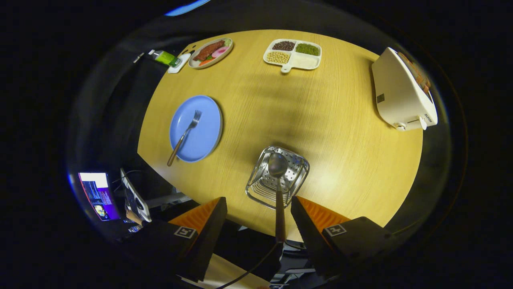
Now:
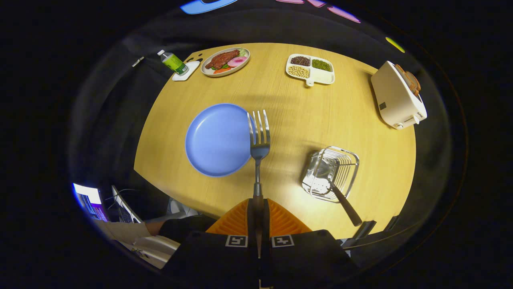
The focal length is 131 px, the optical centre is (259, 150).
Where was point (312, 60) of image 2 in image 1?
[297, 44]
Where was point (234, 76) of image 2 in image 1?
[215, 66]
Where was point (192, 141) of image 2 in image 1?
[175, 131]
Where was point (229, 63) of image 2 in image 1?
[213, 54]
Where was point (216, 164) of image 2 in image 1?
[192, 152]
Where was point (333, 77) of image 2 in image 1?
[318, 62]
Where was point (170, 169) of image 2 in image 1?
[161, 155]
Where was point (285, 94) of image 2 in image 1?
[259, 82]
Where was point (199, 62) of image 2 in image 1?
[190, 55]
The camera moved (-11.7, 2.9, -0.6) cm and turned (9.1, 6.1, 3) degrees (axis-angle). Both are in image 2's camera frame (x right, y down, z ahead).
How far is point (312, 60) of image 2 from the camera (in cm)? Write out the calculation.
In image 1: (297, 44)
Lens distortion: too large to triangulate
Depth: about 32.8 cm
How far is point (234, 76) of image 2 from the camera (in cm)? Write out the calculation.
In image 1: (215, 66)
Lens distortion: too large to triangulate
Depth: about 37.9 cm
